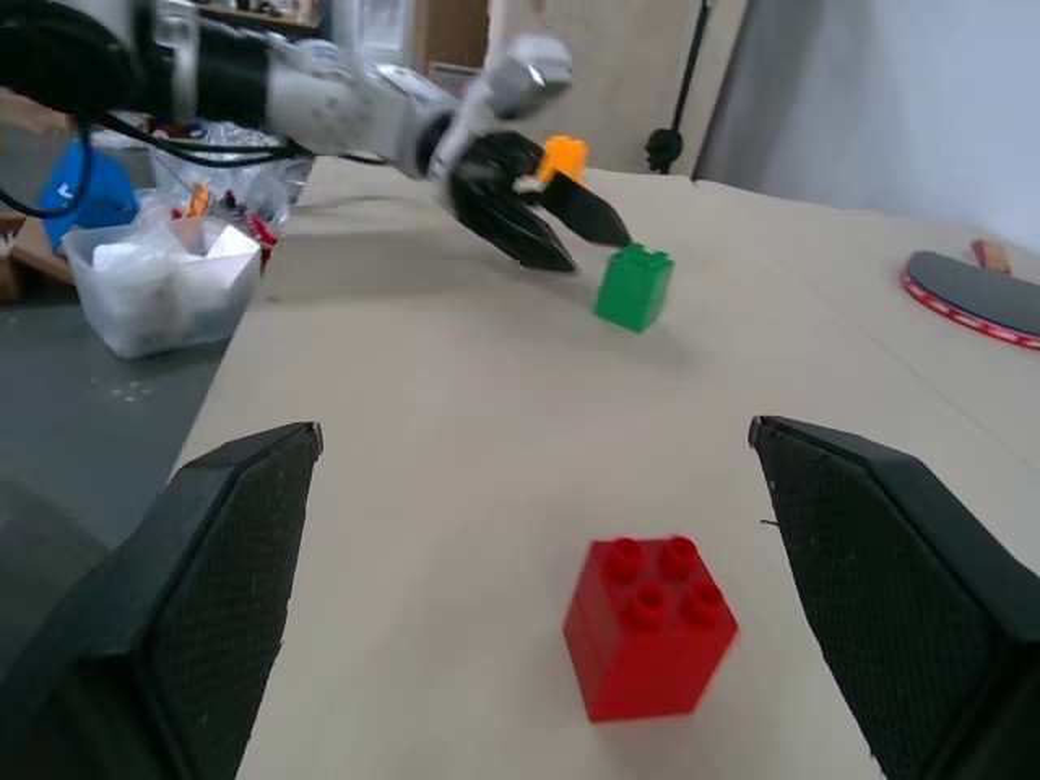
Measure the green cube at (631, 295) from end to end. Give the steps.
Actual span ≈ 4.4 cm
Endpoints: (621, 325), (646, 251)
Span in the image = √((646 − 621)² + (325 − 251)²) = 78 px
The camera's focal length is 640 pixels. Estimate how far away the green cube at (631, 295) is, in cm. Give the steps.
Depth = focal length × actual span ÷ span in the image = 640 × 4.4 ÷ 78 = 36.1 cm
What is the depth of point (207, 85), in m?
0.348
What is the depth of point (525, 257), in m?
0.397
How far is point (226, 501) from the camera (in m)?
0.070
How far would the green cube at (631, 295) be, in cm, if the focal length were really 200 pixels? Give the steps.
Depth = focal length × actual span ÷ span in the image = 200 × 4.4 ÷ 78 = 11.3 cm
